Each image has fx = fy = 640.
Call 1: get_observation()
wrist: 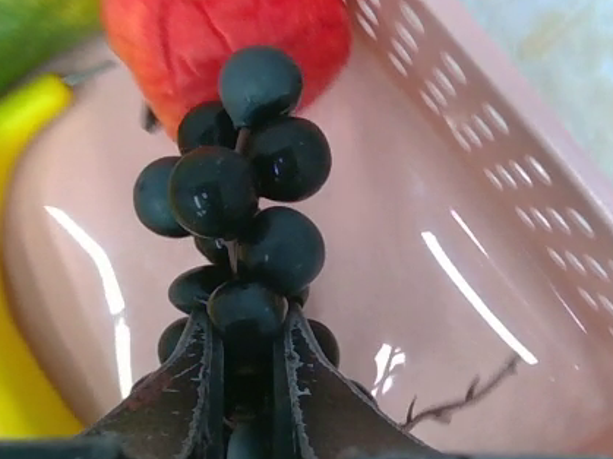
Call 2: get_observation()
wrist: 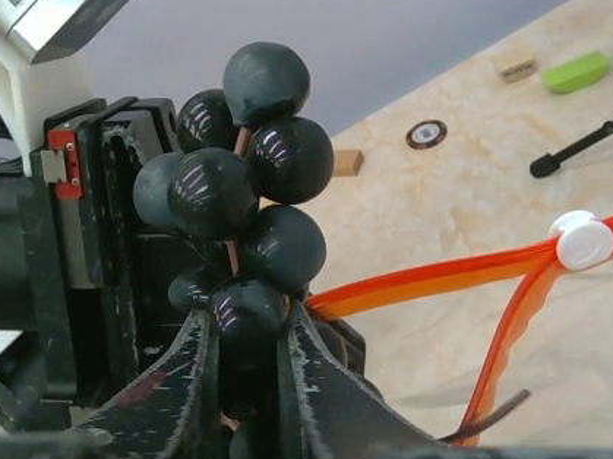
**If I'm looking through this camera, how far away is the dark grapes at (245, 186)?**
14 centimetres

